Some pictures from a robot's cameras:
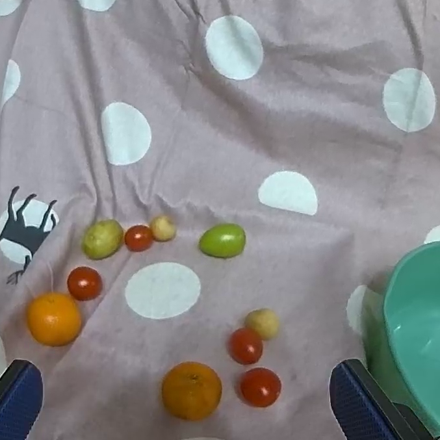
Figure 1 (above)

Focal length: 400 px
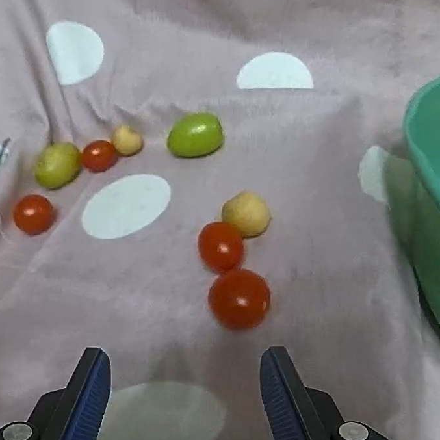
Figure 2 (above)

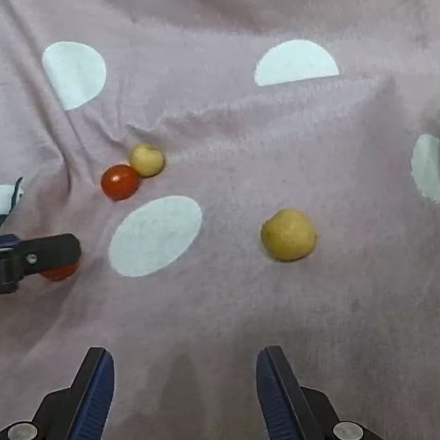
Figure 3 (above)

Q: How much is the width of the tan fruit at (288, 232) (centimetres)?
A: It measures about 2.7 centimetres.
